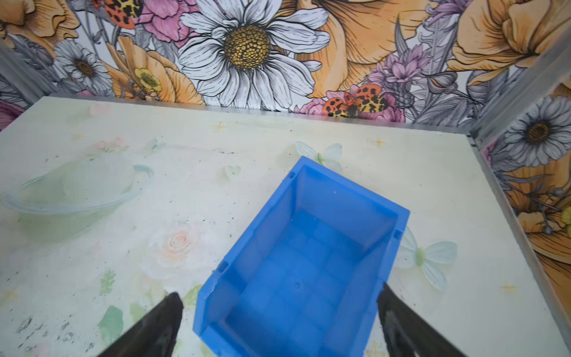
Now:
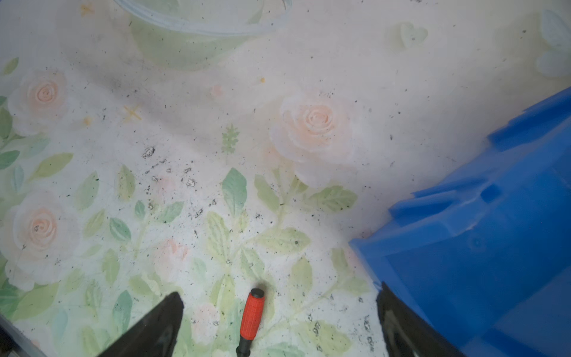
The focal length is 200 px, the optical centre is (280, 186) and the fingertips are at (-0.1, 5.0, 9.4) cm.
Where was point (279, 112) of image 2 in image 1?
[148, 246]
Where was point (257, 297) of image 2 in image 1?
out of view
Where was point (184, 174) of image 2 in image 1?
[61, 331]
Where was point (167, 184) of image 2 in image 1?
[42, 348]
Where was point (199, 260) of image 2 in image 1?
out of view
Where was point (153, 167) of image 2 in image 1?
[28, 338]
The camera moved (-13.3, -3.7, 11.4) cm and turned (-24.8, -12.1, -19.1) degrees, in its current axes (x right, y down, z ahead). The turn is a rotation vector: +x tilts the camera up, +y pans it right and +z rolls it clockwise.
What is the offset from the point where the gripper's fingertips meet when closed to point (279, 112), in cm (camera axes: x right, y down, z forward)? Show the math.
In image 1: (148, 246)
Lens distortion: small
Without the rotation = (148, 246) rotated by (24.8, 12.1, 19.1) degrees = (204, 122)
Parallax in x = 204 − 279 = -75 px
Pixels from centre = 204 − 280 = -76 px
Depth = (focal length × move right − pixels from centre × move ahead) / parallax = (200 × (-13.3) − (-76) × 11.4) / (-75) = (-2660 − (-866.4)) / (-75) = -1793.6 / (-75) = 23.9 cm
Right of the camera ≈ -0.2 cm
Down from the camera ≈ -8.2 cm
Offset = (right, down, depth) − fingertips = (-0.2, -8.2, 23.9) − (-0.1, 5.0, 9.4) = (-0.1, -13.2, 14.5) cm
Between the fingers? no
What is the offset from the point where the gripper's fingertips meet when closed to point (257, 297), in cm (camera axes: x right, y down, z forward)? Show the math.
In image 1: out of view, so can't triangulate
Estimated depth ≈ 20.5 cm
Right of the camera ≈ -2.3 cm
Down from the camera ≈ 10.7 cm
Offset = (right, down, depth) − fingertips = (-2.3, 10.7, 20.5) − (-0.1, 5.0, 9.4) = (-2.2, 5.7, 11.1) cm
Between the fingers? no
